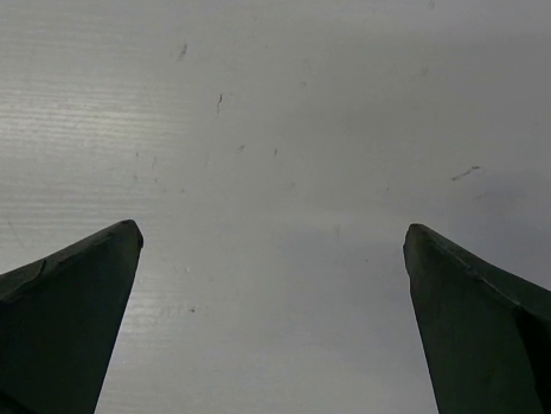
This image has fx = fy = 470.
1. Which is further off, pixel (2,333) or pixel (204,77)?
I'd go with pixel (204,77).
2. Guess how far pixel (485,91) is from the lens.
26.7 centimeters from the camera.
3. Check: pixel (539,120) nearer than 45 centimeters to camera?
Yes.
4. Pixel (239,59) to pixel (251,42), how far?
Around 1.2 centimeters, point to point.
